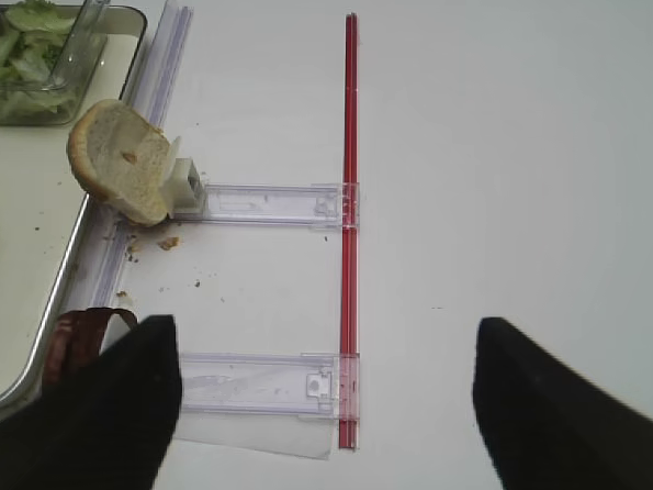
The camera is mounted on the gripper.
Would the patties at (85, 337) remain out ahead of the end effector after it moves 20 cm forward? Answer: no
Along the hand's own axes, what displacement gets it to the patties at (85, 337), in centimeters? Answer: Move 13 cm to the left, 9 cm down and 14 cm forward.
